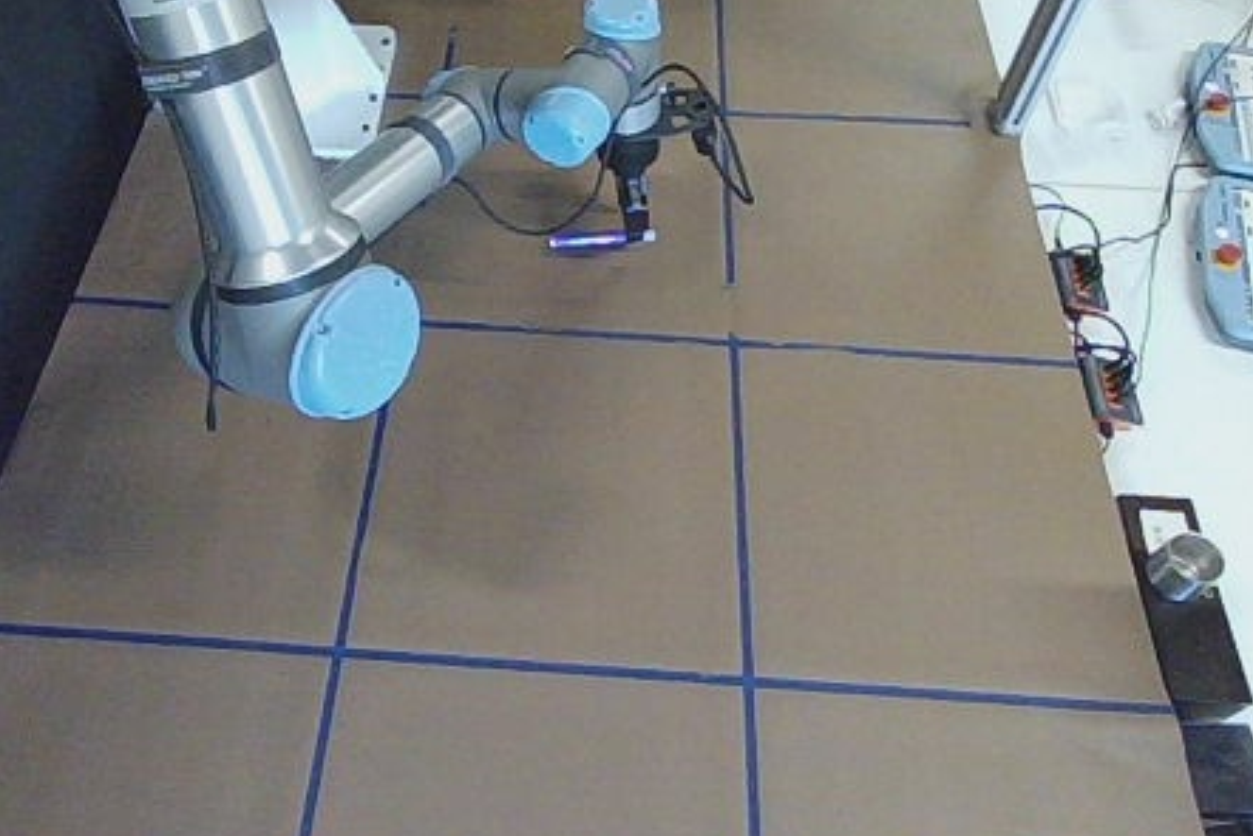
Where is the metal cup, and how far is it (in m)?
(1186, 565), 1.091 m
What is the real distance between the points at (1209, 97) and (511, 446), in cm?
123.4
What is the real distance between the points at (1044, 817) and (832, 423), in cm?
43.2
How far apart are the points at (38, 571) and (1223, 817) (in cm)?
120.5
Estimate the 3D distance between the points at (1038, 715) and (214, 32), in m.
0.93
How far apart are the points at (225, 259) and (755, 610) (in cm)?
62.4
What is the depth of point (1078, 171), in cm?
154.6
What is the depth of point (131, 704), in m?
0.99
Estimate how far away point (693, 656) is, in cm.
102.4
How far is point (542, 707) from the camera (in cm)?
99.2
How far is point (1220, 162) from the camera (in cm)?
152.6
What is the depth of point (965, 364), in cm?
121.9
